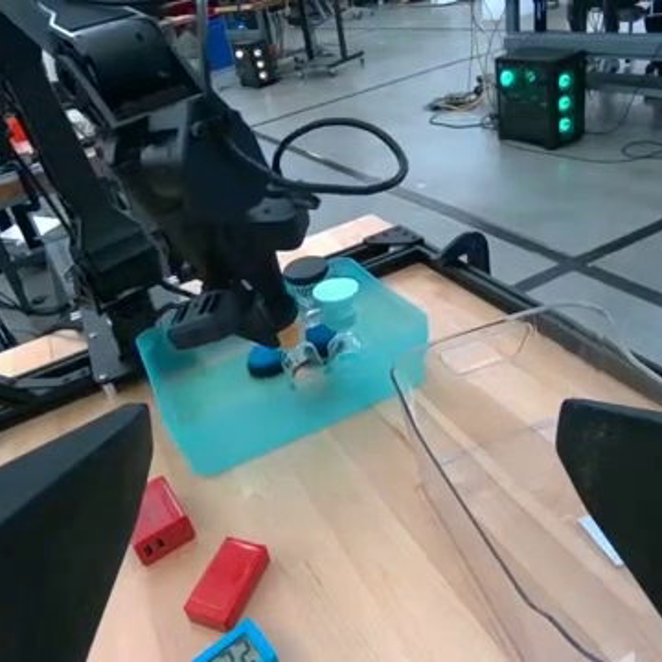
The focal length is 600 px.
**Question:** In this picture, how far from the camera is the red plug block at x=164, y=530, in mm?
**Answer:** around 455 mm

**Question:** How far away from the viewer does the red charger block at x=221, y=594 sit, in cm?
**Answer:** around 40.5 cm

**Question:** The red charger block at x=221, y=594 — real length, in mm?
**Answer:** around 61 mm

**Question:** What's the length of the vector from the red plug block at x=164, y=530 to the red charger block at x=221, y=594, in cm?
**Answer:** around 7.6 cm

